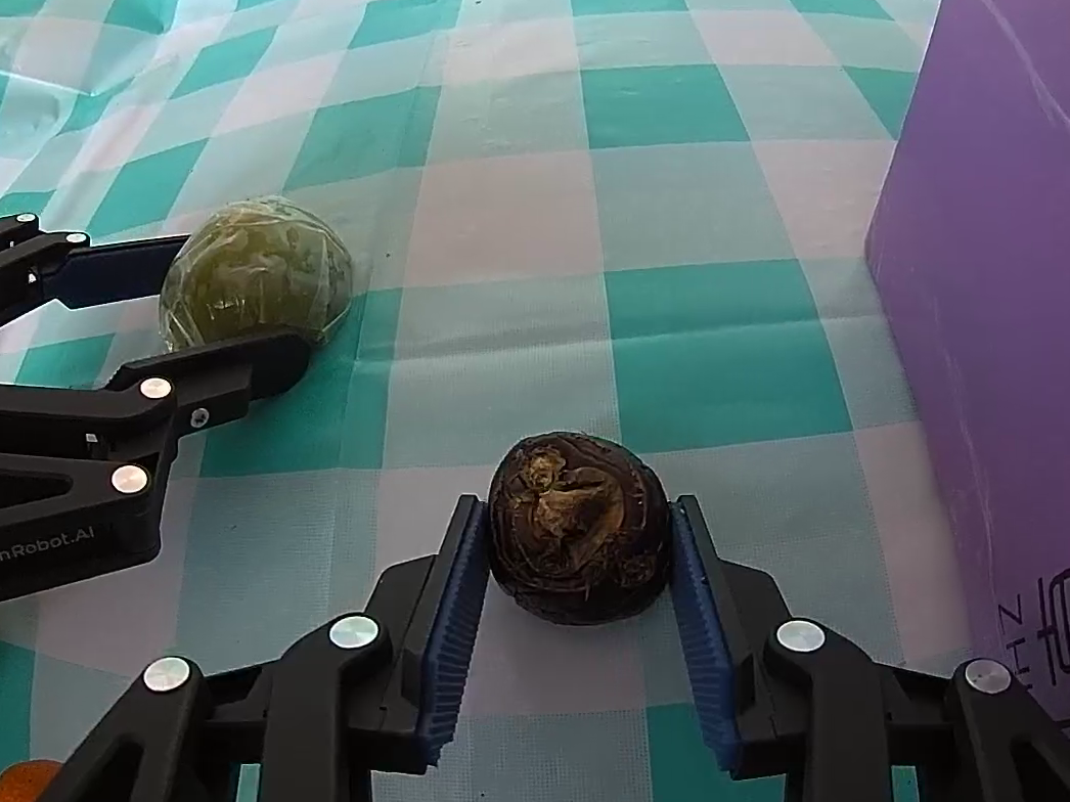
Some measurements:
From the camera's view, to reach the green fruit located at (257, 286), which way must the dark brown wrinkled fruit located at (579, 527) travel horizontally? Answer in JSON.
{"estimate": "left"}
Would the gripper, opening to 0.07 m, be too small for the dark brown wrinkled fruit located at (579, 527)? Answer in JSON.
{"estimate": false}
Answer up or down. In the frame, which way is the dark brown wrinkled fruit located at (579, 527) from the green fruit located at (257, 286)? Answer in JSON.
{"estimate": "down"}
